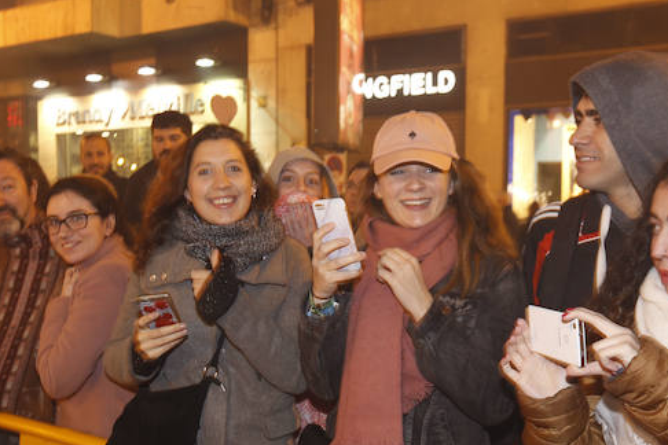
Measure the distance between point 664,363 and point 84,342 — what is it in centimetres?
225

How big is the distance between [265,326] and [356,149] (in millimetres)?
8770

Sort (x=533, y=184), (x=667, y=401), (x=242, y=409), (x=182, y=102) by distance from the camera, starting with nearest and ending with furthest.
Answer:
1. (x=667, y=401)
2. (x=242, y=409)
3. (x=533, y=184)
4. (x=182, y=102)

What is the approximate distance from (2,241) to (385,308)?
220 centimetres

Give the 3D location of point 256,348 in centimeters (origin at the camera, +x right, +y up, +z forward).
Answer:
(-28, -46, 249)

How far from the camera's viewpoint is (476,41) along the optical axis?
13.3m

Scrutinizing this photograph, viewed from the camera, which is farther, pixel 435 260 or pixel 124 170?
pixel 124 170

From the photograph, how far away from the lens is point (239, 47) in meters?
16.1

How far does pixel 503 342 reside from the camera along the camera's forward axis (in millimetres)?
2251

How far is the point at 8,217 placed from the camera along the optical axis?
11.8 feet

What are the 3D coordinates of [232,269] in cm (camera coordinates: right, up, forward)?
(-38, -18, 258)

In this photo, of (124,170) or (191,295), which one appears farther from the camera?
(124,170)

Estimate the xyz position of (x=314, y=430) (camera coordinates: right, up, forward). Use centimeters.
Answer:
(-8, -79, 257)

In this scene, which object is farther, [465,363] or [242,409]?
[242,409]

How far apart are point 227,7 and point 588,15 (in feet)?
23.7

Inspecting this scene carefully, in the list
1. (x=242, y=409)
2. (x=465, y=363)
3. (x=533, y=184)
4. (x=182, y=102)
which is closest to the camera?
(x=465, y=363)

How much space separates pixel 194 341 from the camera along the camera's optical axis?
2.62m

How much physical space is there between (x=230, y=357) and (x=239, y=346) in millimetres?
132

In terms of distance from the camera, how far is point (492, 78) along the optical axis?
13045 mm

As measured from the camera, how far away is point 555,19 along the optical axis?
498 inches

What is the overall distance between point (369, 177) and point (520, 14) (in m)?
11.2

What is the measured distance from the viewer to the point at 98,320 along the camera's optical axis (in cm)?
295

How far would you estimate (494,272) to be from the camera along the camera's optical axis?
7.70ft
